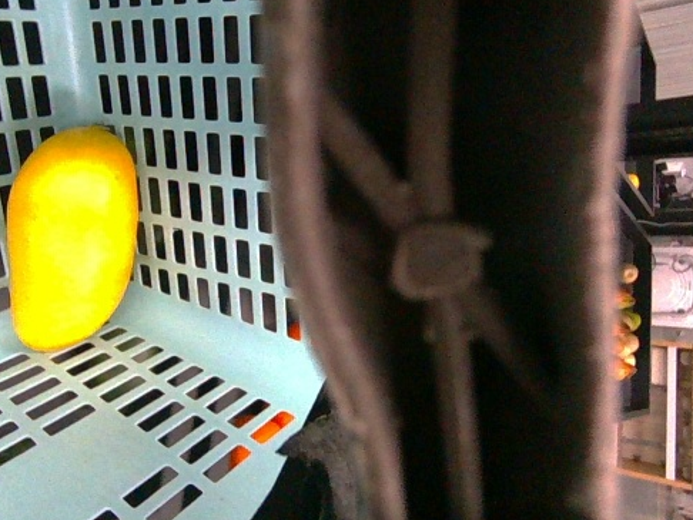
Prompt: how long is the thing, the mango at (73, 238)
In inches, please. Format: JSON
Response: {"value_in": 4.6}

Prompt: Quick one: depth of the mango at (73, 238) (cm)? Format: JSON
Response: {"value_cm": 28.3}

